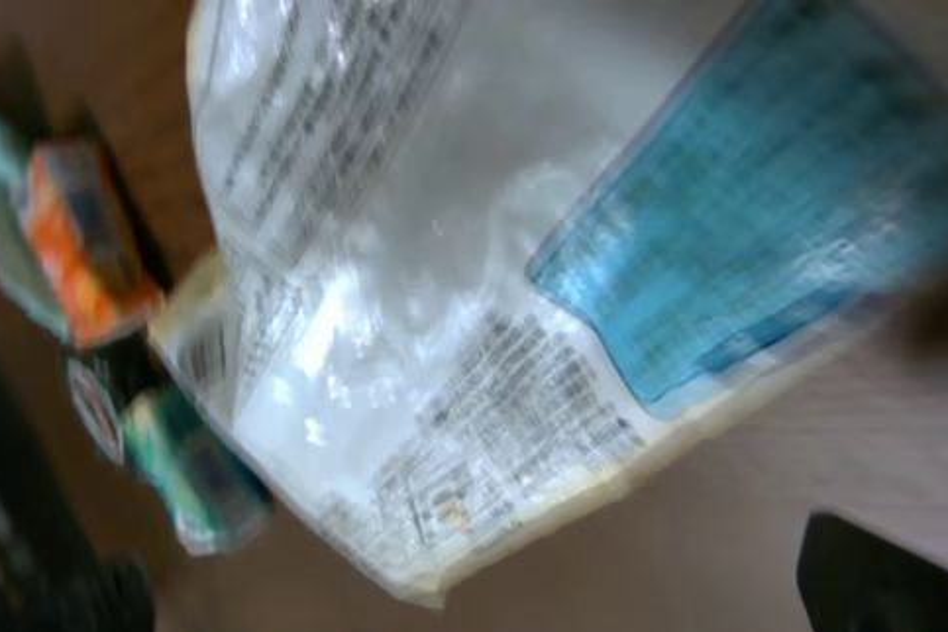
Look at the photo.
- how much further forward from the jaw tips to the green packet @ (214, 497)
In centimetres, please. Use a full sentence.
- The approach depth from the fingertips to the green packet @ (214, 497) is about 15.4 centimetres.
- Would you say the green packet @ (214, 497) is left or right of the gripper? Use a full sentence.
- To line up with the green packet @ (214, 497), the gripper must shift left.
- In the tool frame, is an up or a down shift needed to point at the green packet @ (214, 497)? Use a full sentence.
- In the gripper's own frame, the vertical direction toward the green packet @ (214, 497) is down.
